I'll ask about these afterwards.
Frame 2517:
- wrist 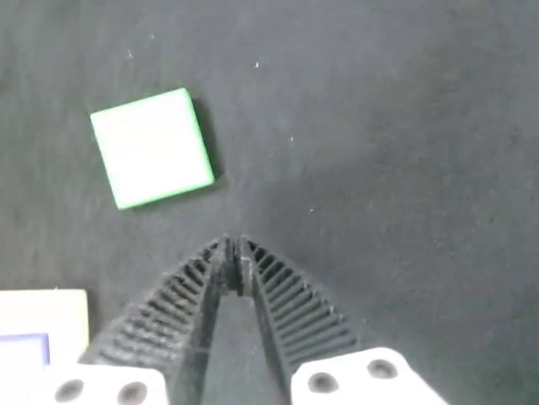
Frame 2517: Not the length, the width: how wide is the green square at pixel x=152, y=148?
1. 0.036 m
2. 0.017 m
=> 1
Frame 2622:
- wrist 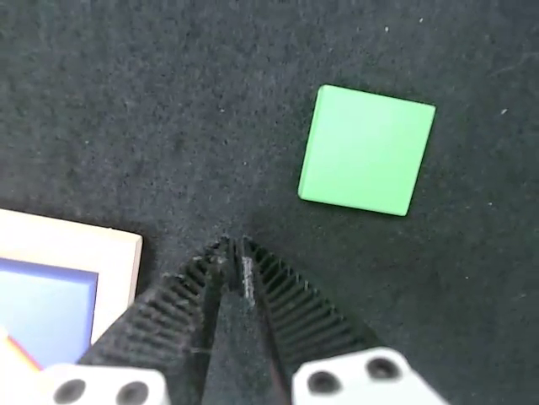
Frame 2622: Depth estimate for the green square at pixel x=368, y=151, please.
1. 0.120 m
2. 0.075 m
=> 1
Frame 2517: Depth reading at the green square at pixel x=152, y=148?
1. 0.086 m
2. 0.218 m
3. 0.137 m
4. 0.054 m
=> 3
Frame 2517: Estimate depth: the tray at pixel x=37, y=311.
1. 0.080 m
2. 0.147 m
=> 2
